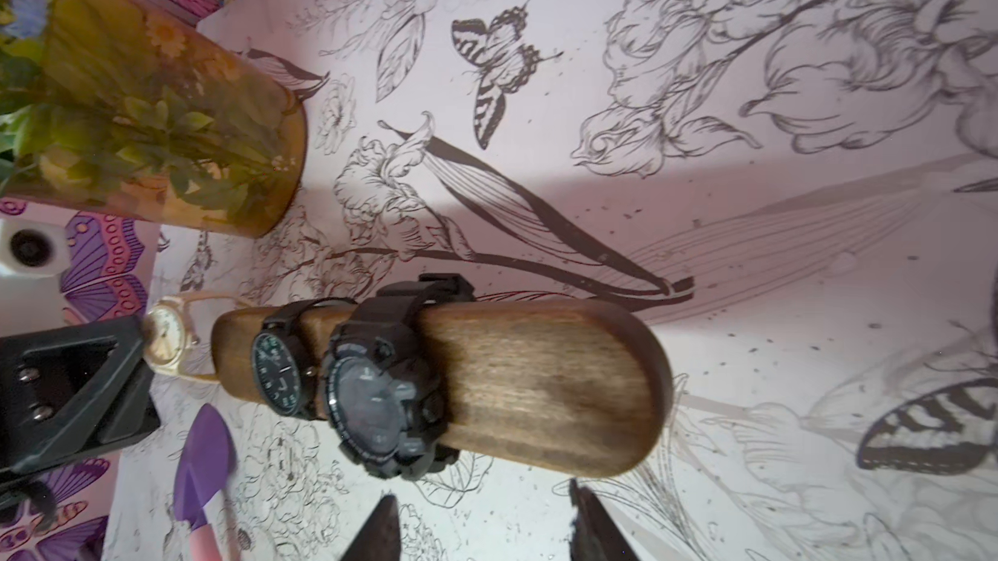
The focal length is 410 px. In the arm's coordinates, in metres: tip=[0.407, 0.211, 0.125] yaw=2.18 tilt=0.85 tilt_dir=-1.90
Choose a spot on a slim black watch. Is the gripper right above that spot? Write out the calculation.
Slim black watch: pixel (280, 370)
Going straight down, the gripper lands at: (557, 484)
Error right in the image ≈ -0.125 m
Error up in the image ≈ 0.031 m
Image right, in the arm's axes = (cos(yaw), sin(yaw)) = (cos(2.18), sin(2.18)) = (-0.572, 0.820)
Image up, in the arm's axes = (-sin(yaw), cos(yaw)) = (-0.820, -0.572)
Move = error right × image right + error up × image up = -0.125 × (-0.572, 0.820) + 0.031 × (-0.820, -0.572) = (0.046, -0.120) m
Goal = tip + move = (0.407, 0.211) + (0.046, -0.120) = (0.453, 0.091) m
Length of the move = √(0.046² + (-0.120)²) = 0.129 m
Lined up (within 0.02 m)? 0.129 ≥ 0.02, so no
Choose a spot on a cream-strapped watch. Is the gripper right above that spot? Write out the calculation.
Cream-strapped watch: pixel (168, 333)
Going straight down, the gripper lands at: (557, 484)
Error right in the image ≈ -0.204 m
Error up in the image ≈ 0.048 m
Image right, in the arm's axes = (cos(yaw), sin(yaw)) = (cos(2.18), sin(2.18)) = (-0.572, 0.820)
Image up, in the arm's axes = (-sin(yaw), cos(yaw)) = (-0.820, -0.572)
Move = error right × image right + error up × image up = -0.204 × (-0.572, 0.820) + 0.048 × (-0.820, -0.572) = (0.077, -0.195) m
Goal = tip + move = (0.407, 0.211) + (0.077, -0.195) = (0.484, 0.016) m
Length of the move = √(0.077² + (-0.195)²) = 0.210 m
Lined up (within 0.02 m)? 0.210 ≥ 0.02, so no
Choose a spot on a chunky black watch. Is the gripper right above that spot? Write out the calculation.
Chunky black watch: pixel (379, 398)
Going straight down, the gripper lands at: (557, 484)
Error right in the image ≈ -0.054 m
Error up in the image ≈ 0.023 m
Image right, in the arm's axes = (cos(yaw), sin(yaw)) = (cos(2.18), sin(2.18)) = (-0.572, 0.820)
Image up, in the arm's axes = (-sin(yaw), cos(yaw)) = (-0.820, -0.572)
Move = error right × image right + error up × image up = -0.054 × (-0.572, 0.820) + 0.023 × (-0.820, -0.572) = (0.012, -0.057) m
Goal = tip + move = (0.407, 0.211) + (0.012, -0.057) = (0.419, 0.154) m
Length of the move = √(0.012² + (-0.057)²) = 0.058 m
Lined up (within 0.02 m)? 0.058 ≥ 0.02, so no
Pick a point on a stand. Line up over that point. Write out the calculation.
Stand: pixel (512, 382)
Going straight down, the gripper lands at: (557, 484)
Error right in the image ≈ -0.010 m
Error up in the image ≈ 0.028 m
Image right, in the arm's axes = (cos(yaw), sin(yaw)) = (cos(2.18), sin(2.18)) = (-0.572, 0.820)
Image up, in the arm's axes = (-sin(yaw), cos(yaw)) = (-0.820, -0.572)
Move = error right × image right + error up × image up = -0.010 × (-0.572, 0.820) + 0.028 × (-0.820, -0.572) = (-0.017, -0.024) m
Goal = tip + move = (0.407, 0.211) + (-0.017, -0.024) = (0.390, 0.187) m
Length of the move = √((-0.017)² + (-0.024)²) = 0.029 m
Lined up before moving (within 0.02 m)? 0.029 ≥ 0.02, so no
